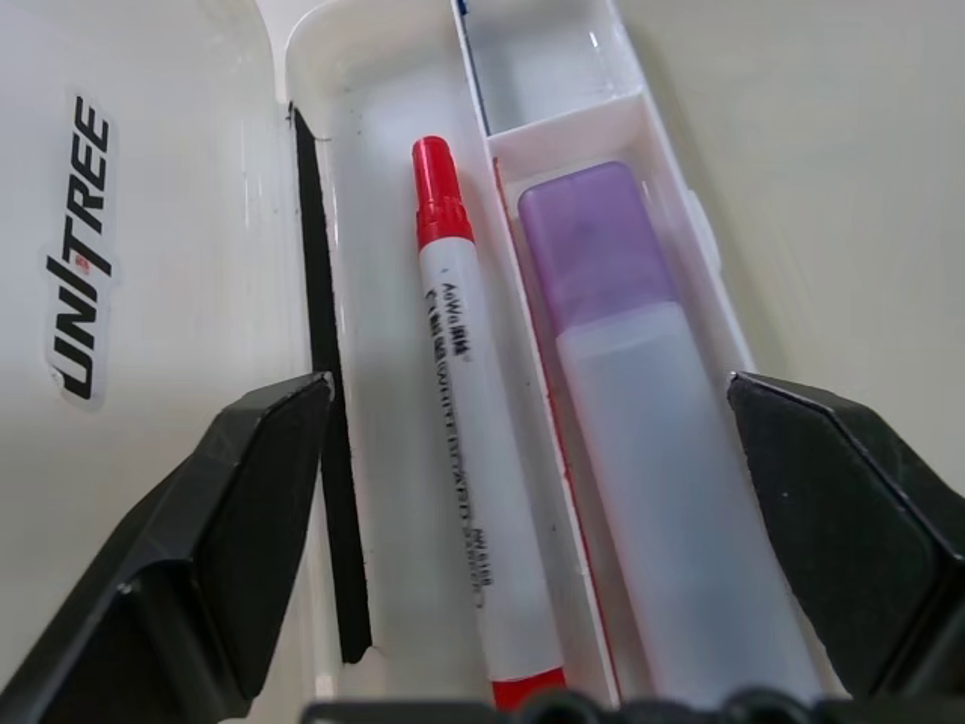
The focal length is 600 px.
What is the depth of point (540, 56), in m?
0.164
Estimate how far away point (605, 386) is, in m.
0.121
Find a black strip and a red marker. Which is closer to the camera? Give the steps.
Black strip: pixel (323, 355), depth ≈ 14.5 cm
Red marker: pixel (520, 644), depth ≈ 11.3 cm
Comparison: 11.3 < 14.5
Answer: red marker
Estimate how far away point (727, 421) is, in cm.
12.2
